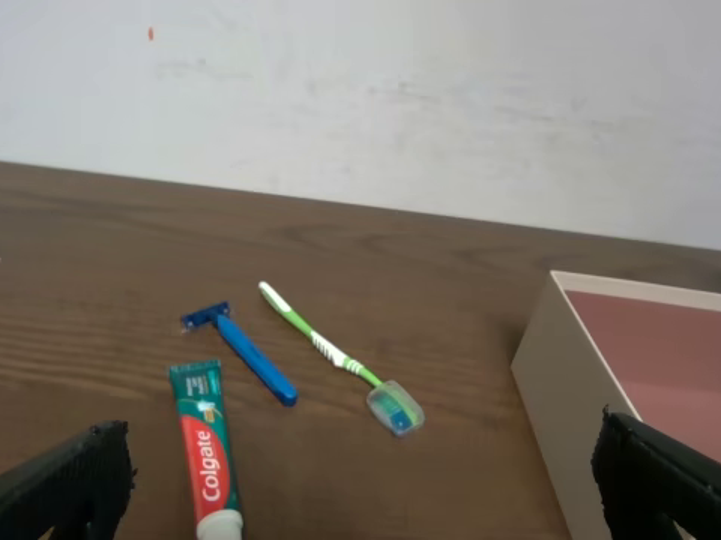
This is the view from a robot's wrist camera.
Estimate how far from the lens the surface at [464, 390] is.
Maybe 36.2 cm.
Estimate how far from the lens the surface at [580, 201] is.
Maybe 63.4 cm.
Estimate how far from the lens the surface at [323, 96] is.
Maybe 55.6 cm.
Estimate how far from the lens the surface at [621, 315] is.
Maybe 36.0 cm.
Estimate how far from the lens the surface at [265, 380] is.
Maybe 32.7 cm.
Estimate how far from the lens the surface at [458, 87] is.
Maybe 55.5 cm.
